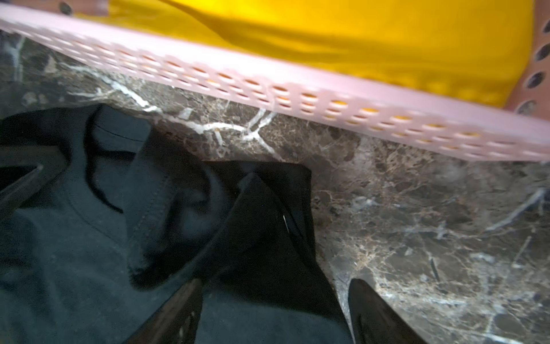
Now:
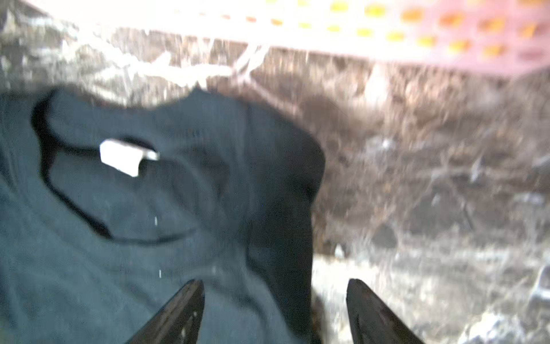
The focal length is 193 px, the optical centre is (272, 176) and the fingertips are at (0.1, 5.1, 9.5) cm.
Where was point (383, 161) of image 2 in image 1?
[366, 216]
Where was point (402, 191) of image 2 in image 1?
[381, 242]
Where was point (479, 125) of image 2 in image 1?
[444, 194]
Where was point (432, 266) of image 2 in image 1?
[403, 307]
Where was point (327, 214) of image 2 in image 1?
[318, 256]
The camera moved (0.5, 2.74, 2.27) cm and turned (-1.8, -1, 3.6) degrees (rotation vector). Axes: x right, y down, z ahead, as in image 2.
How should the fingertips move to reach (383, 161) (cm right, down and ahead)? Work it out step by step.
Match in image 1: (366, 216)
Lens distortion: small, but non-square pixels can throw off triangulation
Estimated depth ≈ 12.1 cm
Right of the camera = (x − centre x) × depth ÷ focal length = (383 − 272) × 12.1 ÷ 193 = 7.0 cm
Down from the camera = (y − centre y) × depth ÷ focal length = (161 − 176) × 12.1 ÷ 193 = -0.9 cm
Offset = (right, down, depth) − fingertips = (7.0, -0.9, 12.1) − (0.1, 5.1, 9.5) = (6.9, -6.0, 2.6) cm
Would the fingertips close on that exact spot? no
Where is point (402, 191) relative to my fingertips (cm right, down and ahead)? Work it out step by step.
Match in image 1: (381, 242)
Lens distortion: small, but non-square pixels can throw off triangulation
Estimated depth ≈ 12.0 cm
Right of the camera = (x − centre x) × depth ÷ focal length = (402 − 272) × 12.0 ÷ 193 = 8.1 cm
Down from the camera = (y − centre y) × depth ÷ focal length = (191 − 176) × 12.0 ÷ 193 = 0.9 cm
Offset = (right, down, depth) − fingertips = (8.1, 0.9, 12.0) − (0.1, 5.1, 9.5) = (8.0, -4.2, 2.5) cm
Would the fingertips close on that exact spot? no
